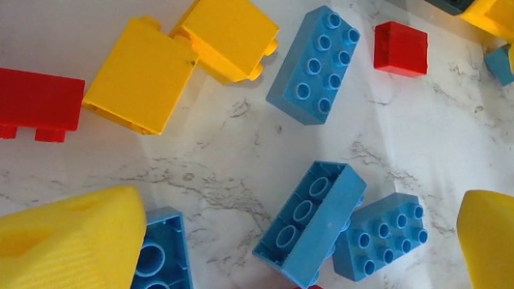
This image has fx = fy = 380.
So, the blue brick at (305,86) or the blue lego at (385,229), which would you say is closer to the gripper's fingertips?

blue brick

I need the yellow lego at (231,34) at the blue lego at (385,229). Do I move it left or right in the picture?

right

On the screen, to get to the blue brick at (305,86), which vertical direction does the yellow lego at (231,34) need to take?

down

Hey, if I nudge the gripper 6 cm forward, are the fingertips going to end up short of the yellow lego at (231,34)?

yes

